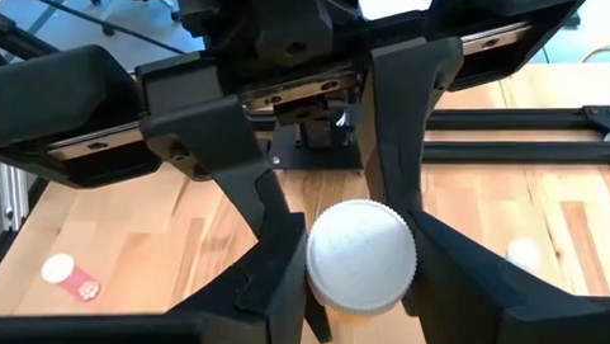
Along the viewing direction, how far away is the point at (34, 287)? 45.5 cm
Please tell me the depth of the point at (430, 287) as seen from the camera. 8.4 cm
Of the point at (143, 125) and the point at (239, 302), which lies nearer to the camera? the point at (239, 302)
